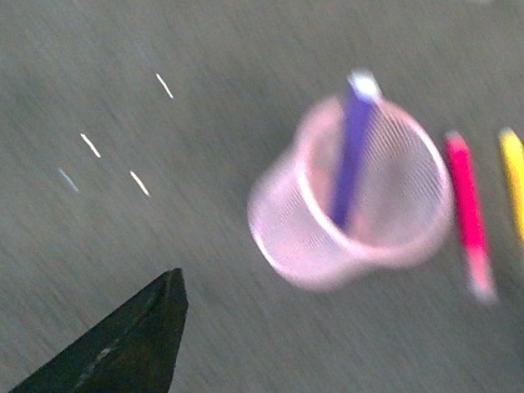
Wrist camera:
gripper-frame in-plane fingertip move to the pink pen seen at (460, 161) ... 9.9 centimetres right, 11.6 centimetres down
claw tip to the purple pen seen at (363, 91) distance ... 15.6 centimetres
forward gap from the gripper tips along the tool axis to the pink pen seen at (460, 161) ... 28.6 centimetres
